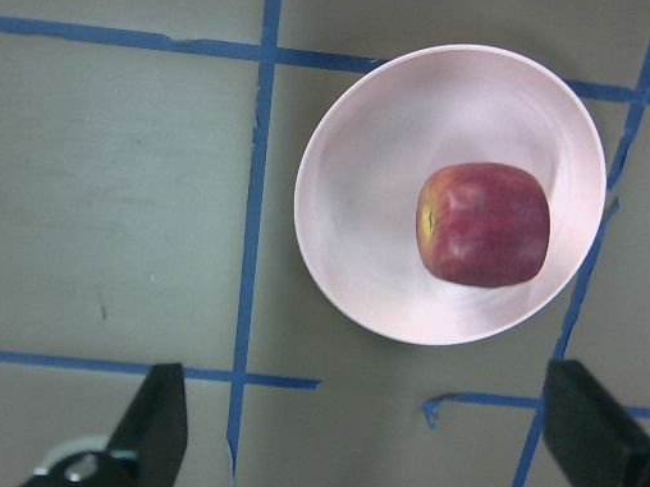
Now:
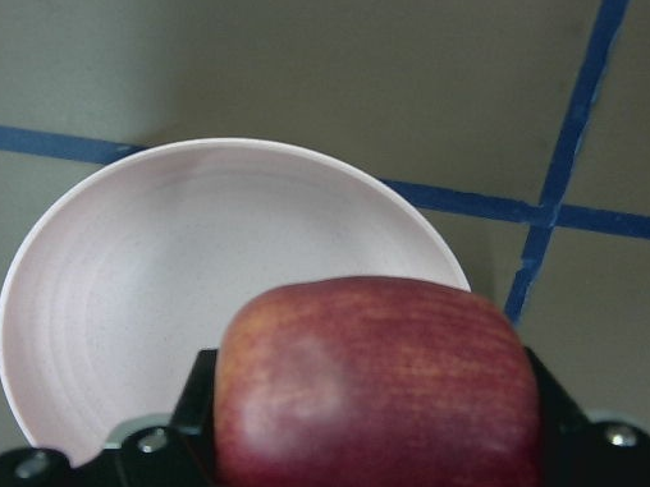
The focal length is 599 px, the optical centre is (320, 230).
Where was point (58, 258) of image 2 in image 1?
[334, 132]
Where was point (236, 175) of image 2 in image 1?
[450, 73]
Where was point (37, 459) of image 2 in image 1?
on the gripper
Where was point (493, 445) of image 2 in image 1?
moved
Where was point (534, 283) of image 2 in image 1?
[631, 145]
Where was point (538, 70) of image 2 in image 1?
[637, 0]
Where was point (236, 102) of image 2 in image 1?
[446, 28]
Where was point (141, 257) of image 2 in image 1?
[379, 134]
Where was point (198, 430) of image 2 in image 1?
on the gripper
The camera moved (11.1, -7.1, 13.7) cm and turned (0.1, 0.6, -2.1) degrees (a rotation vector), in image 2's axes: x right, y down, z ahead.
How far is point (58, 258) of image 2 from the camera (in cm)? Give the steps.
In image 1: (334, 132)
Lens distortion: small
With the camera's turn undone = (334, 132) rotated by (-0.1, -0.6, 2.1) degrees = (331, 134)
Shift in x = 331 - 58 = 273 px
Pixels from centre = 331 - 320 = 11 px
Depth = (focal length * move right - pixels from centre * move ahead) / shift = (599 * 11.1 - 11 * 13.7) / 273 = (6648.9 - 150.7) / 273 = 6498.2 / 273 = 23.8 cm
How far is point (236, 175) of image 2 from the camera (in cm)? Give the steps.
In image 1: (450, 73)
Lens distortion: small
With the camera's turn undone = (450, 73) rotated by (-0.1, -0.6, 2.1) degrees = (449, 79)
Shift in x = 449 - 236 = 213 px
Pixels from centre = 449 - 320 = 129 px
Depth = (focal length * move right - pixels from centre * move ahead) / shift = (599 * 11.1 - 129 * 13.7) / 213 = (6648.9 - 1767.3) / 213 = 4881.6 / 213 = 22.9 cm
